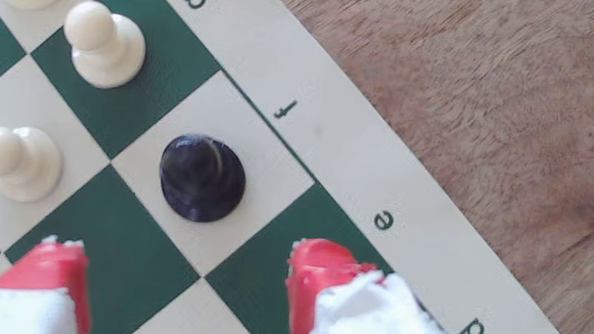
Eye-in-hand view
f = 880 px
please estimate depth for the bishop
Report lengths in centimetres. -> 20.6 cm
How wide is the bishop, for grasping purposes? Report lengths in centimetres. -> 2.2 cm
